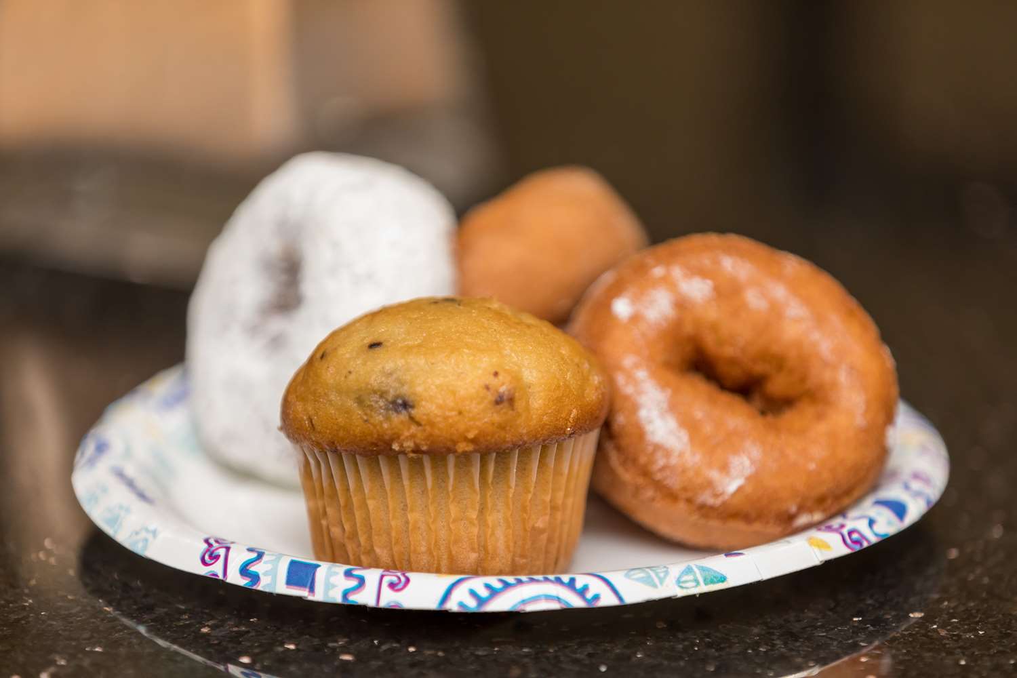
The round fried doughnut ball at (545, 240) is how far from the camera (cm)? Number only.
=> 45.6
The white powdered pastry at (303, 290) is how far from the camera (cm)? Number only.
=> 43.9
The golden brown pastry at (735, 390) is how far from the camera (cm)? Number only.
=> 43.0
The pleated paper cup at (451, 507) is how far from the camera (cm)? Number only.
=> 37.3
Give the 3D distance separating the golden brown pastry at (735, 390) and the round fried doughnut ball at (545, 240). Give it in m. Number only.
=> 0.065
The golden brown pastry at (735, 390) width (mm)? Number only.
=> 77
